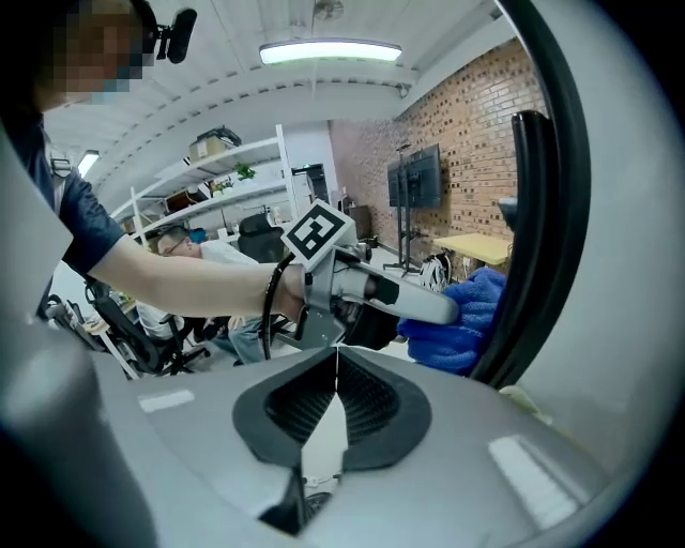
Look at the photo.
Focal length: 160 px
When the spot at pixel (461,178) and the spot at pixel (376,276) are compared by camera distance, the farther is the spot at pixel (461,178).
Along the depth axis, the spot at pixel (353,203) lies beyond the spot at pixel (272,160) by 3.06 metres.
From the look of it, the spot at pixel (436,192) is 1.51 metres from the camera.
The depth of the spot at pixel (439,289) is 1.73 metres.
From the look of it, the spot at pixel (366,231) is 4.15 metres from the camera.
